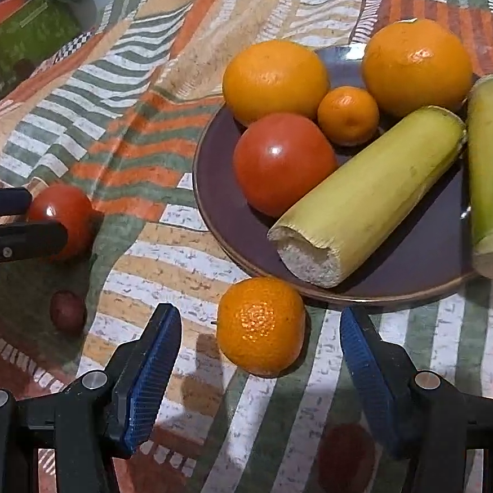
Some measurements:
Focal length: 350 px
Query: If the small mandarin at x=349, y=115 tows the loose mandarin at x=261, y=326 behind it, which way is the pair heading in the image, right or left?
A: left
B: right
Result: B
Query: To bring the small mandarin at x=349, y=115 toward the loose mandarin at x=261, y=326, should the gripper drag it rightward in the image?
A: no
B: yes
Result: A
